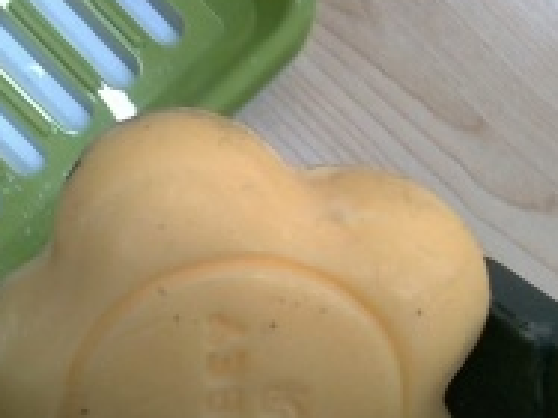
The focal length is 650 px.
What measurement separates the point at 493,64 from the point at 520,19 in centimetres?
1.9

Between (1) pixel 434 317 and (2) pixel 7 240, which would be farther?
(2) pixel 7 240

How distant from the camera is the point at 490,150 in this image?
224 mm

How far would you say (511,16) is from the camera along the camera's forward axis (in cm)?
23.3

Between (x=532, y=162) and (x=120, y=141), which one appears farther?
(x=532, y=162)

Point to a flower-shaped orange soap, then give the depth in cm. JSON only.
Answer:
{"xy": [222, 368], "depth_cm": 6.4}

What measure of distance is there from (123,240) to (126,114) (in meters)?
0.12

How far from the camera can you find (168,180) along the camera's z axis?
0.07m

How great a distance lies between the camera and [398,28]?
0.719ft

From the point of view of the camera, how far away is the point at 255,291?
0.06m

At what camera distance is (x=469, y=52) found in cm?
22.6

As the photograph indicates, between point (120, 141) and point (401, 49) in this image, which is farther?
point (401, 49)

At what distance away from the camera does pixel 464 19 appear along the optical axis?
0.23 m

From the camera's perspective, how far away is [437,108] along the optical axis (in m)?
0.22

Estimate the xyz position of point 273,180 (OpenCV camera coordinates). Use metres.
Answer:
(-0.001, -0.003, 0.071)

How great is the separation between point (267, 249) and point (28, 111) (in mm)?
129

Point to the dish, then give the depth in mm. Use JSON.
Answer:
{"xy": [7, 55], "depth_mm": 171}

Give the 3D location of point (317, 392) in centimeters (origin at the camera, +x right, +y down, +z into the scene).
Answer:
(0.4, 1.9, 6.6)
